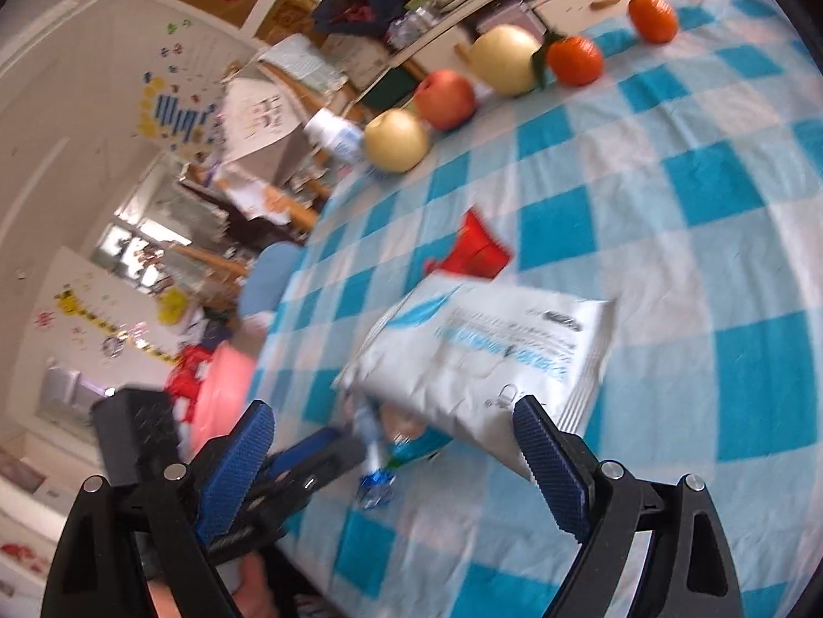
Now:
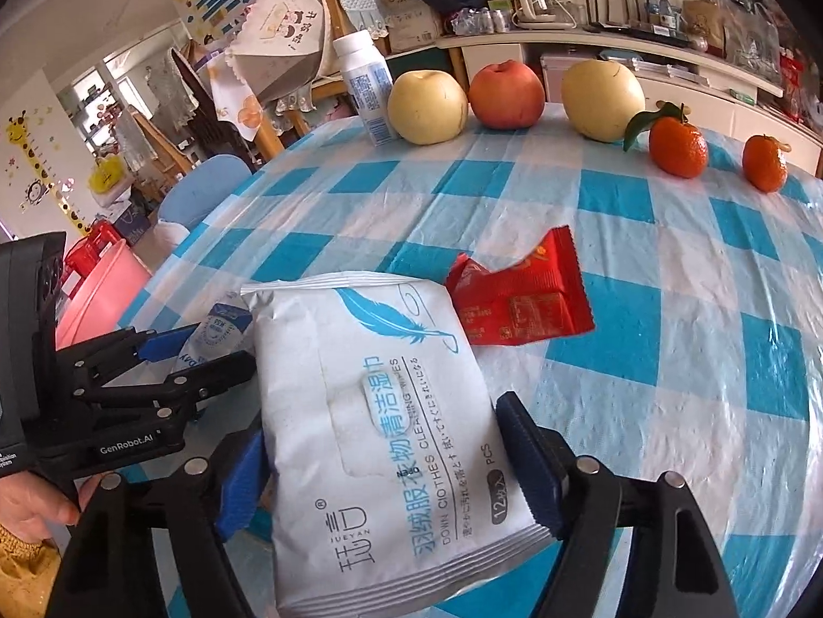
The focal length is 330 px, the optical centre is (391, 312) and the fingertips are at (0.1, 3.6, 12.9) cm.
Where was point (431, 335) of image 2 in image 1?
[451, 294]
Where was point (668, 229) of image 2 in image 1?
[585, 134]
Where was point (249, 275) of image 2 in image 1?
[332, 319]
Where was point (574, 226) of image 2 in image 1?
[518, 176]
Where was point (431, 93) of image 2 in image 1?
[389, 131]
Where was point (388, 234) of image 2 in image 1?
[406, 248]
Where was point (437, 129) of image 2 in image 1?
[410, 154]
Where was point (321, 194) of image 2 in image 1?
[357, 242]
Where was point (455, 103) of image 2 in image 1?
[411, 130]
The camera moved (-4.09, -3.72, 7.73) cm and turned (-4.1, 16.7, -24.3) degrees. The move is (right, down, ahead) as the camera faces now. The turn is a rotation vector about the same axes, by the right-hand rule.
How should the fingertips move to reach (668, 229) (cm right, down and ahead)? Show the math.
Match in image 1: (585, 134)
Lens distortion: too large to triangulate
Estimated depth ≈ 14.8 cm
Right of the camera ≈ 17.5 cm
Down from the camera ≈ -5.3 cm
Offset = (right, down, depth) − fingertips = (17.5, -5.3, 14.8) − (0.1, 3.6, 12.9) = (17.4, -8.9, 1.9) cm
Between the fingers? no
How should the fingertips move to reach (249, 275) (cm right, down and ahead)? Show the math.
Match in image 1: (332, 319)
Lens distortion: small
Without the rotation = (332, 319) rotated by (4.1, -16.7, 24.3) degrees = (235, 246)
Disparity in y = 246 − 275 = -29 px
Pixels from centre = 246 − 312 = -66 px
Depth = (focal length × move down − pixels from centre × move ahead) ÷ disparity = (330 × (-3.72) − (-66) × 7.73) ÷ (-29) = (-1227.6 − (-510.18)) ÷ (-29) = -717.42 ÷ (-29) = 24.7 cm
Right of the camera ≈ -11.5 cm
Down from the camera ≈ -3.1 cm
Offset = (right, down, depth) − fingertips = (-11.5, -3.1, 24.7) − (0.1, 3.6, 12.9) = (-11.6, -6.7, 11.8) cm
Between the fingers? no
